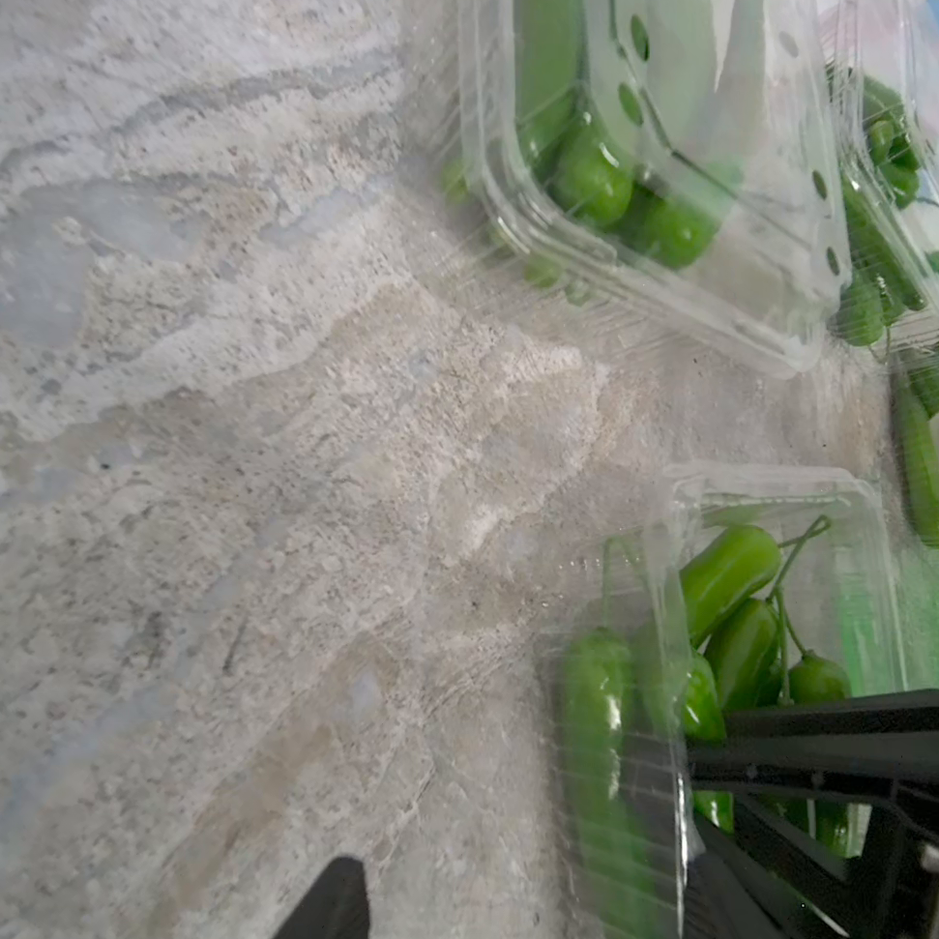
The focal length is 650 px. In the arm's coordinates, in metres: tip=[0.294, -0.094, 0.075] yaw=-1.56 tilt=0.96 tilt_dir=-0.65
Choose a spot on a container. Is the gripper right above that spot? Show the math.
Container: pixel (622, 123)
Spot straight below the gripper: (338, 816)
Offset right in the image ~ 0.011 m
Offset up in the image ~ 0.120 m
Image right, in the arm's axes = (cos(yaw), sin(yaw)) = (cos(-1.56), sin(-1.56)) = (0.011, -1.000)
Image up, in the arm's axes = (-sin(yaw), cos(yaw)) = (1.000, 0.011)
Move = offset right * image right + offset up * image up = 0.011 * (0.011, -1.000) + 0.120 * (1.000, 0.011) = (0.120, -0.010) m
Target = tip + move = (0.294, -0.094) + (0.120, -0.010) = (0.414, -0.104) m
Length of the move = sqrt(0.120**2 + (-0.010)**2) = 0.120 m
Lined up (within 0.02 m)? 0.120 >= 0.02, so no
